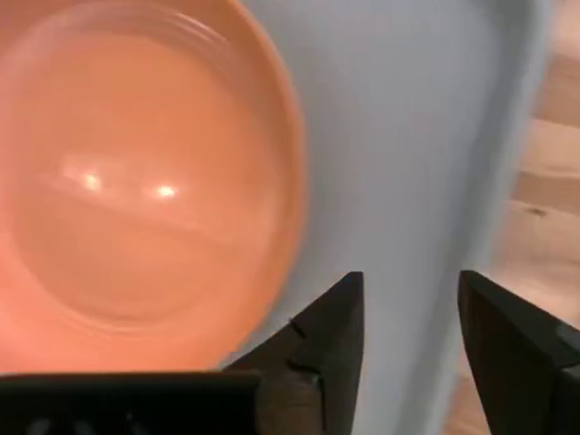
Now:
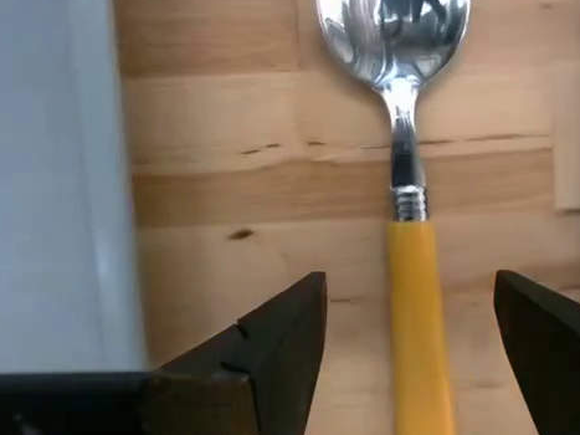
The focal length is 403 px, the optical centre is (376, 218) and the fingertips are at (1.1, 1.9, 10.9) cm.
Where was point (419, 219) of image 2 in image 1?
out of view
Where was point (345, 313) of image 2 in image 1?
[573, 270]
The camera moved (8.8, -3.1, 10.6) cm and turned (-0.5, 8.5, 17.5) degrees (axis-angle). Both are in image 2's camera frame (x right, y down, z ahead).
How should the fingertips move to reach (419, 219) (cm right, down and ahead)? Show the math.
Match in image 1: out of view, so can't triangulate
Depth: about 11.4 cm
Right of the camera = (x - centre x) * depth / focal length = (419 - 376) * 11.4 / 403 = 1.2 cm
Down from the camera = (y - centre y) * depth / focal length = (219 - 218) * 11.4 / 403 = 0.0 cm
From the fingertips = (right, down, depth) - fingertips = (1.2, 0.0, 11.4) - (1.1, 1.9, 10.9) = (0.1, -1.9, 0.5) cm
Would closing now pinch that exact spot? maybe
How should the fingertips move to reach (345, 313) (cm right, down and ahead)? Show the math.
Match in image 1: (573, 270)
Lens distortion: small
Corrected for the turn = (573, 270) rotated by (0.5, -8.5, -17.5) degrees = (510, 214)
Disparity in x = 510 - 345 = 165 px
Pixels from centre = 510 - 376 = 134 px
Depth = (focal length * move right - pixels from centre * move ahead) / disparity = (403 * 8.8 - 134 * 10.6) / 165 = (3546.4 - 1420.4) / 165 = 2126 / 165 = 12.9 cm
Right of the camera = (x - centre x) * depth / focal length = (345 - 376) * 12.9 / 403 = -1.0 cm
Down from the camera = (y - centre y) * depth / focal length = (313 - 218) * 12.9 / 403 = 3.0 cm
From the fingertips = (right, down, depth) - fingertips = (-1.0, 3.0, 12.9) - (1.1, 1.9, 10.9) = (-2.1, 1.1, 2.0) cm
Would closing now pinch that exact spot? no
